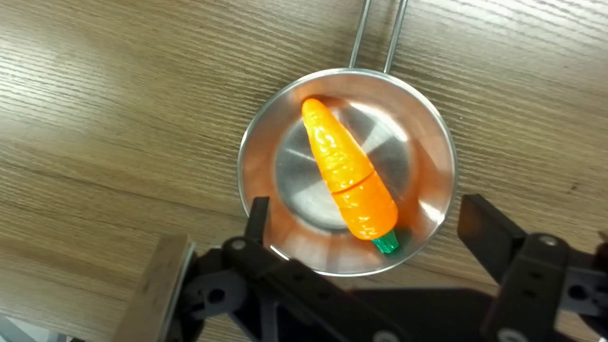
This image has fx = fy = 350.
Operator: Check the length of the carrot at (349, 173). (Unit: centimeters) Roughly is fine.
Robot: close to 12 cm
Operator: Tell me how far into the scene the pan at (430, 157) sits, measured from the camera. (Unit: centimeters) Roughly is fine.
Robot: Estimated at 22 cm.
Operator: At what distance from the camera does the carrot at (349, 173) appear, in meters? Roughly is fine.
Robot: Estimated at 0.21 m.
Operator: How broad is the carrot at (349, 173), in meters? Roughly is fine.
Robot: I'd put it at 0.03 m.
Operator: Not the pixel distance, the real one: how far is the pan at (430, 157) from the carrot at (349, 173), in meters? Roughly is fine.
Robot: Roughly 0.06 m in a straight line.
